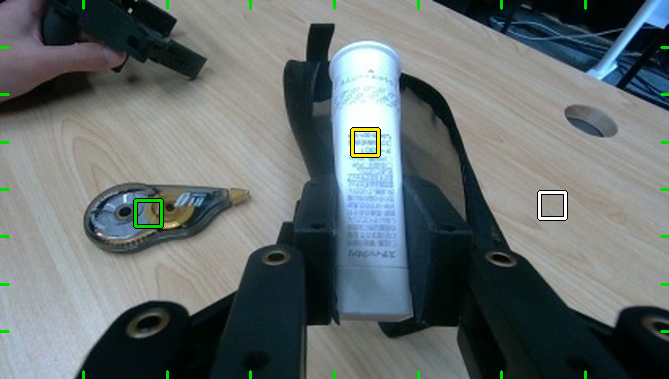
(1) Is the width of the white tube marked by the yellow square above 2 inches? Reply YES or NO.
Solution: NO
